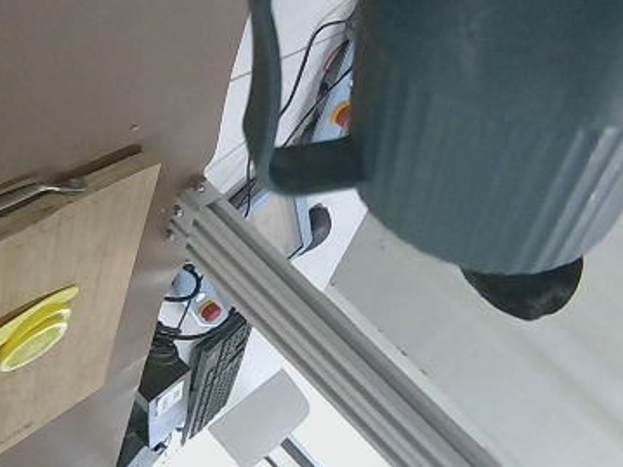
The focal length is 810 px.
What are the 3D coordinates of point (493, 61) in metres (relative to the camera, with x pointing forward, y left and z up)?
(0.155, -0.035, 0.033)

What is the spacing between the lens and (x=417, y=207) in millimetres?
194

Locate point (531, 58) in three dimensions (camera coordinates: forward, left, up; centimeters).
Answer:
(15.2, -4.1, 3.3)

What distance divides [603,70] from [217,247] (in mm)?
510

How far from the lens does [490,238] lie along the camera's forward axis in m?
0.194

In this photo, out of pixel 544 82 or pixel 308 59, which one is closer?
pixel 544 82

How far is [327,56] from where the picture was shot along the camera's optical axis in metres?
0.938

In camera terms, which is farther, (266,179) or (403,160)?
(266,179)

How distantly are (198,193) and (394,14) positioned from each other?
1.627 ft

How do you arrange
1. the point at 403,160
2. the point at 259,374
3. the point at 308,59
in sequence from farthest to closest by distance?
the point at 259,374, the point at 308,59, the point at 403,160

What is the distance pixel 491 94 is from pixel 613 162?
34 mm

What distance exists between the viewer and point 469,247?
0.198m

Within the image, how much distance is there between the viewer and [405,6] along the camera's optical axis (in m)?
0.160

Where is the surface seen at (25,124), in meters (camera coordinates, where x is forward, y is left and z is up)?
(0.452, 0.162, 0.062)

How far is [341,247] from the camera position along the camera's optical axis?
5.324 feet

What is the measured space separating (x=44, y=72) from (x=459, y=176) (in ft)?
1.038

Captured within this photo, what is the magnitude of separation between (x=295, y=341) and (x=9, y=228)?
23.2 centimetres

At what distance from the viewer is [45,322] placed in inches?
23.04

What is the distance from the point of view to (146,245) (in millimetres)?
670

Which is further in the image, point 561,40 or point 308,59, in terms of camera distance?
point 308,59

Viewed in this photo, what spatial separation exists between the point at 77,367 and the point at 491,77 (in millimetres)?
628

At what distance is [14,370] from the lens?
622mm

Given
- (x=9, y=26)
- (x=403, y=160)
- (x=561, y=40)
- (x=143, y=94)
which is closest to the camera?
(x=561, y=40)
